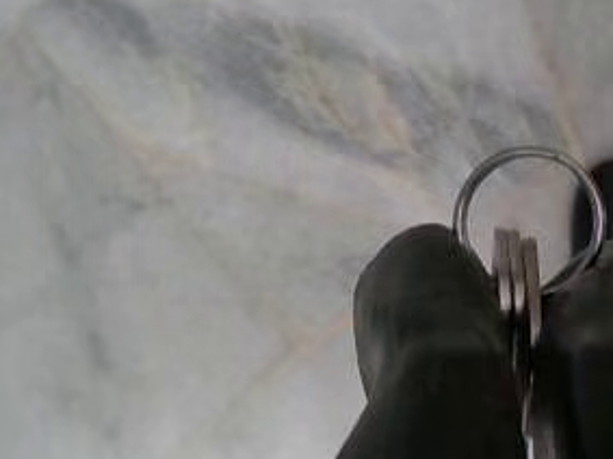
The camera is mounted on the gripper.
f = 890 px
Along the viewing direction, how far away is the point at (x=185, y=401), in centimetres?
approximately 68.2 centimetres
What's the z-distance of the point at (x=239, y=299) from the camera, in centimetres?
approximately 66.1 centimetres
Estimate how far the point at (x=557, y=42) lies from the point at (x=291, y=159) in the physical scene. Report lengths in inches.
approximately 8.1 inches
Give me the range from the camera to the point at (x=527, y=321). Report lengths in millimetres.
approximately 84 millimetres
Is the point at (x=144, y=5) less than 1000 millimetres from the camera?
yes
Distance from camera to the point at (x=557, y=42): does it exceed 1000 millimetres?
no
